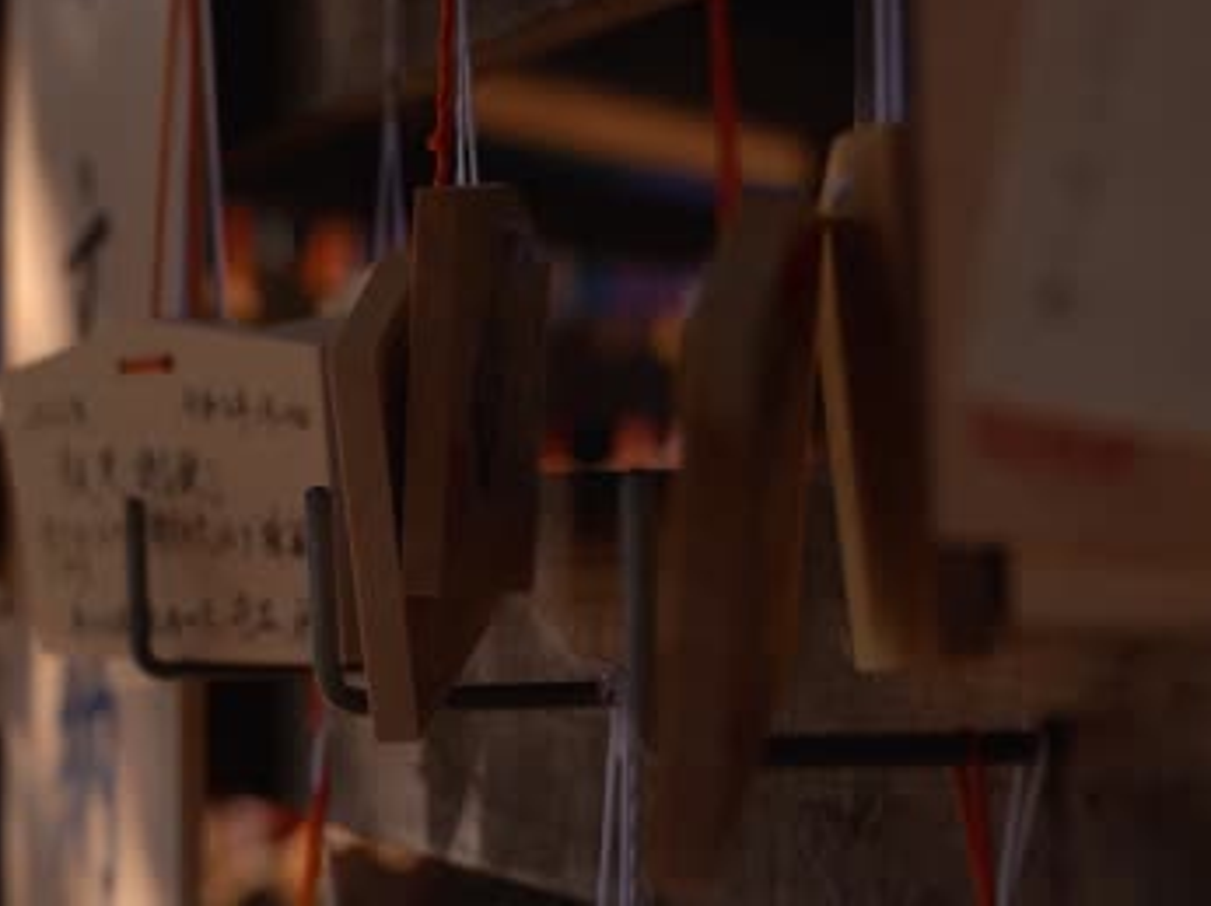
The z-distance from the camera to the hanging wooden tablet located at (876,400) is 19.9 inches.
